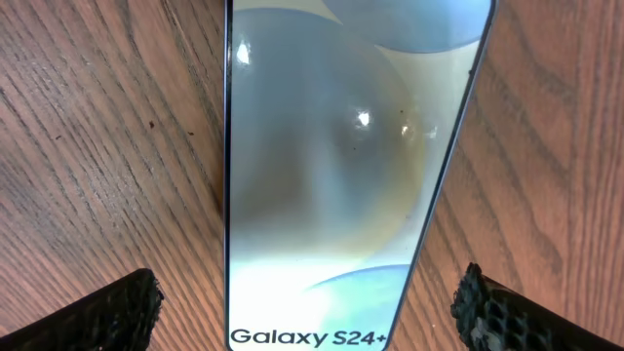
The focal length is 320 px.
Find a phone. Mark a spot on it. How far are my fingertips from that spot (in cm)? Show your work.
Where the fingertips would meet: at (309, 288), depth ≈ 9.5 cm
Phone: at (352, 71), depth ≈ 9.4 cm
Forward = object depth − fingertip depth = 9.4 − 9.5 = -0.1 cm
Right of the fingertips ≈ 1.3 cm
Down from the fingertips ≈ -6.5 cm
Straight-line distance = √(forward² + right² + down²) = √((-0.1)² + 1.3² + (-6.5)²) = 6.6 cm
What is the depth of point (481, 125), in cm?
11.6
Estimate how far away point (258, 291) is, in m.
0.13
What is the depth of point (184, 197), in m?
0.12
